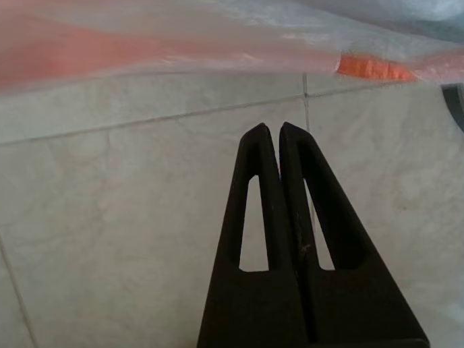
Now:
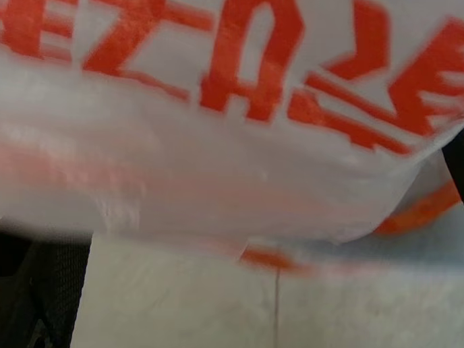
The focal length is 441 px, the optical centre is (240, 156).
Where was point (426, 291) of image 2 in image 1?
[448, 184]
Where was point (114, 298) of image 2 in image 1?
[158, 221]
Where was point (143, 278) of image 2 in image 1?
[185, 198]
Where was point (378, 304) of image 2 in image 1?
[405, 200]
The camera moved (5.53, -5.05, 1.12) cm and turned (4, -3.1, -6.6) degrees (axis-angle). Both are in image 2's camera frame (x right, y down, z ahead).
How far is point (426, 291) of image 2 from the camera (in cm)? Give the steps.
Match in image 1: (448, 184)
Lens distortion: small
With the camera's turn undone = (448, 184) rotated by (-4, 3.1, 6.6) degrees = (473, 242)
Parallax in y = 242 - 291 = -49 px
Pixels from centre = 242 - 156 = 86 px
Depth = (focal length · move down - pixels from centre · move ahead) / parallax = (441 · (-5.05) - 86 · 1.12) / (-49) = (-2227.05 - 96.32) / (-49) = -2323.37 / (-49) = 47.4 cm
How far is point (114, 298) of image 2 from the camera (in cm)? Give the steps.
Match in image 1: (158, 221)
Lens distortion: small
With the camera's turn undone = (158, 221) rotated by (-4, 3.1, 6.6) degrees = (173, 243)
Parallax in x = 173 - 114 = 59 px
Pixels from centre = 173 - 240 = -67 px
Depth = (focal length · move right - pixels from centre · move ahead) / parallax = (441 · 5.53 - (-67) · 1.12) / 59 = (2438.73 - (-75.04)) / 59 = 2513.77 / 59 = 42.6 cm
